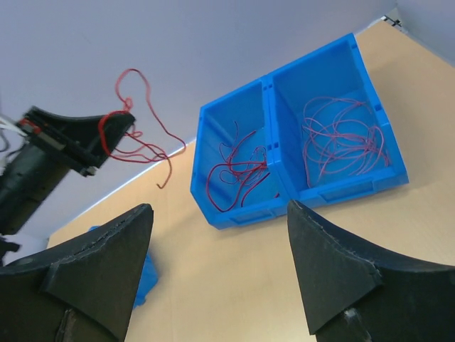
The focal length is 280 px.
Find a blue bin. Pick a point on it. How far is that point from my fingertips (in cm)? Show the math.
Where the fingertips would meet: at (219, 209), depth ≈ 14.9 cm
Blue bin: at (332, 71), depth ≈ 48.1 cm
Forward = object depth - fingertip depth = 48.1 - 14.9 = 33.2 cm
Right of the fingertips ≈ 18.3 cm
Down from the fingertips ≈ -19.3 cm
Total distance = √(forward² + right² + down²) = √(33.2² + 18.3² + (-19.3)²) = 42.5 cm
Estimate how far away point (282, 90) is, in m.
0.512
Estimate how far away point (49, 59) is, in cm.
52.6
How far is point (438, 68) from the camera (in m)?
0.449
